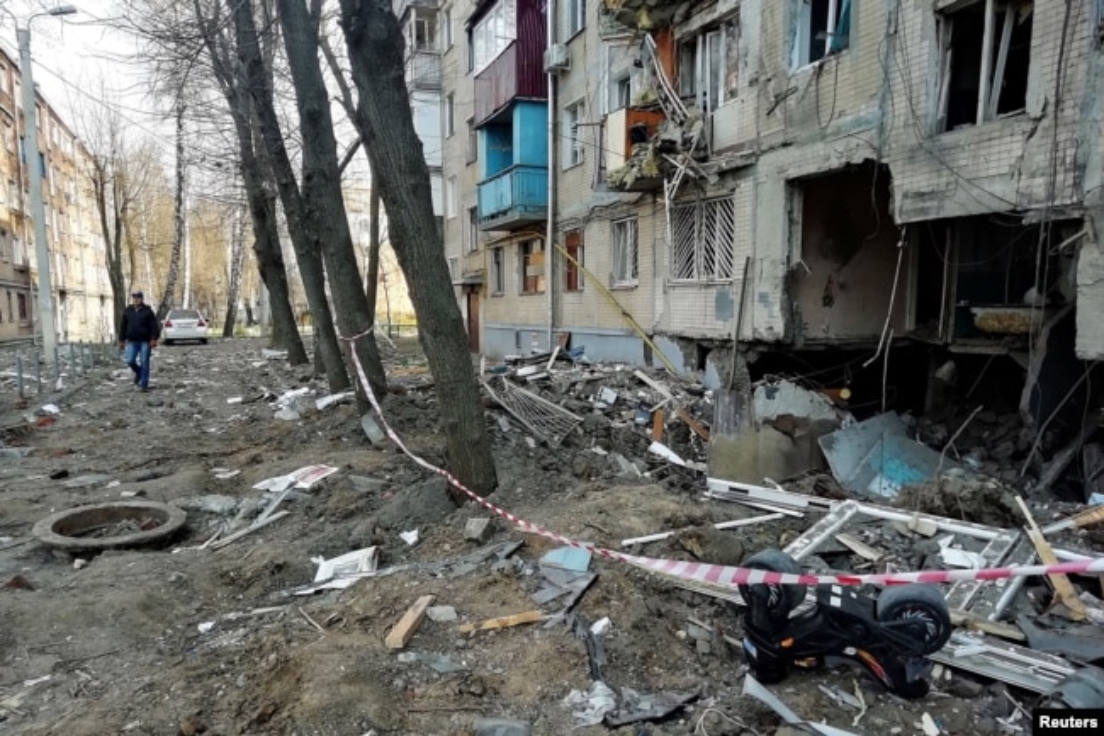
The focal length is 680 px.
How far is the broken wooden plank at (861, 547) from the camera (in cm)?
472.3
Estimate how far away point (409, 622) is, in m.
3.592
